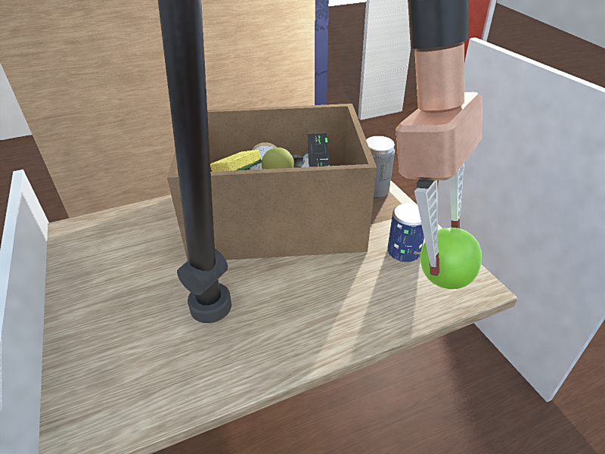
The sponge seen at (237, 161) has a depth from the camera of 35 inches.
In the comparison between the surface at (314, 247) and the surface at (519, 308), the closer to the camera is the surface at (314, 247).
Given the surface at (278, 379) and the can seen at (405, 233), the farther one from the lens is the can seen at (405, 233).
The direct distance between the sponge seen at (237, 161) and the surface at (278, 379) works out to 17 inches.
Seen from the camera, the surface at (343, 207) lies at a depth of 35 inches.
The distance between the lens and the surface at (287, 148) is 44 inches.
